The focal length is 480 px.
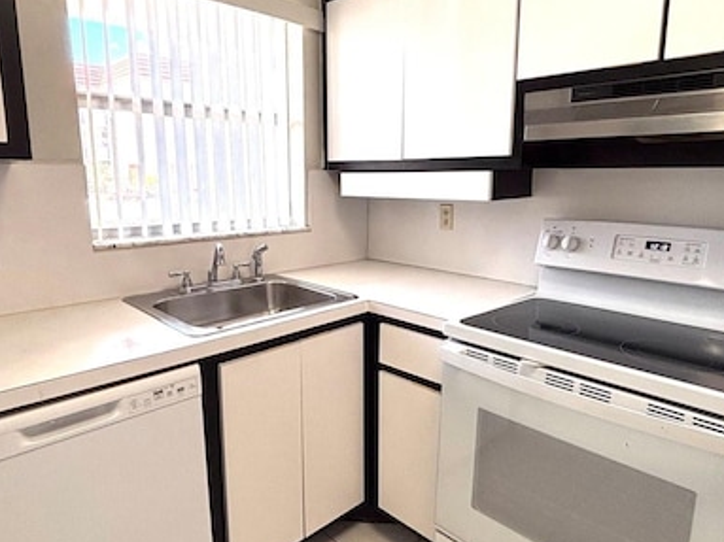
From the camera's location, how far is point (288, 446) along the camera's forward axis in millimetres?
1571

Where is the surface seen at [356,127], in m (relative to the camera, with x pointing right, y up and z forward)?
(-0.02, 0.61, 2.03)

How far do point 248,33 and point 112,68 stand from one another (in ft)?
1.90

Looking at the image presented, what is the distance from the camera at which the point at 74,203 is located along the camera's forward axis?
1.58 meters

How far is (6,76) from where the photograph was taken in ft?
3.93

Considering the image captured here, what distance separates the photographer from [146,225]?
1777mm

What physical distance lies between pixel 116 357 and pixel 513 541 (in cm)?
116

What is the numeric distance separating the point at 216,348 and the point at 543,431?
888mm

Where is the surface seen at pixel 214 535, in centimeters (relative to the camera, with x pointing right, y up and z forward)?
(-44, -79, 145)

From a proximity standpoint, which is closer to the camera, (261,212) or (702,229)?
(702,229)

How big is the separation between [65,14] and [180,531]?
1.57 m

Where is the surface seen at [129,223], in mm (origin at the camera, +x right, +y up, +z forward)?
(-841, 172, 1736)

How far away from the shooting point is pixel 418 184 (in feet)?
6.10

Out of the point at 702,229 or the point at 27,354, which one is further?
the point at 702,229

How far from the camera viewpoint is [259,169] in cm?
208

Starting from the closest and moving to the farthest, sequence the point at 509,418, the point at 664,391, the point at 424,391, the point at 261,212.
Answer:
1. the point at 664,391
2. the point at 509,418
3. the point at 424,391
4. the point at 261,212

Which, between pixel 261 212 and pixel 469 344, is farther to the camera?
pixel 261 212

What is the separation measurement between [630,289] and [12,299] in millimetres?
1957

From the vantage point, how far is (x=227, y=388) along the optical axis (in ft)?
4.51

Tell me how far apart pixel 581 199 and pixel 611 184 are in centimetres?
11

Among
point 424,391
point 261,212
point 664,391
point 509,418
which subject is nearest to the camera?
point 664,391

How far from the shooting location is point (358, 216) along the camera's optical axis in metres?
2.46

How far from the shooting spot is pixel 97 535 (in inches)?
45.3
